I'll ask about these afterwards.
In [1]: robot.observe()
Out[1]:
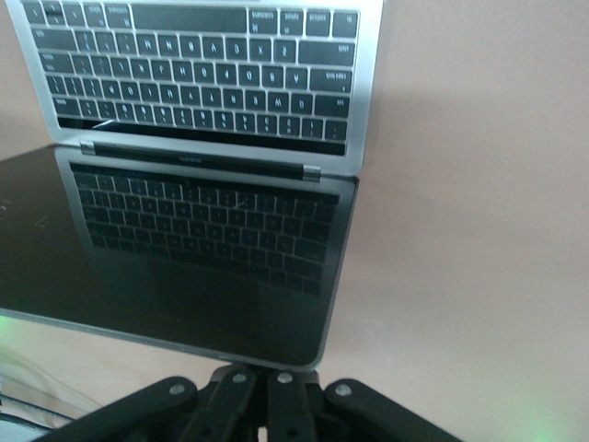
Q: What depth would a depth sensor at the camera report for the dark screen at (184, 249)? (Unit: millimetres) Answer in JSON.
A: {"estimate_mm": 204}
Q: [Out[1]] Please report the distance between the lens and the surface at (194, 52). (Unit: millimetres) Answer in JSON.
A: {"estimate_mm": 276}
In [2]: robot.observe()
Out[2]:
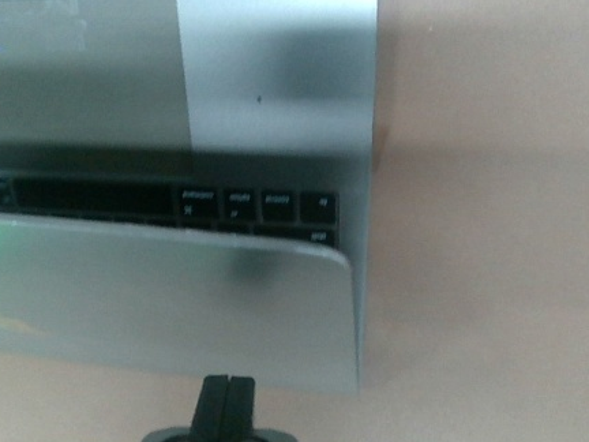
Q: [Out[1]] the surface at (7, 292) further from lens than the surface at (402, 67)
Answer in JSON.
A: {"estimate": false}
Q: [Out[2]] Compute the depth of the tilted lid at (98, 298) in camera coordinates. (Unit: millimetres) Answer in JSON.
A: {"estimate_mm": 236}
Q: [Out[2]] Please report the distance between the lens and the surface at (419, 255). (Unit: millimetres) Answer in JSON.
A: {"estimate_mm": 262}
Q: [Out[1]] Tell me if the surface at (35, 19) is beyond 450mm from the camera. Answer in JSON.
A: {"estimate": false}
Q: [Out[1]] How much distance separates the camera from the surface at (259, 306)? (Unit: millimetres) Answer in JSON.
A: {"estimate_mm": 164}
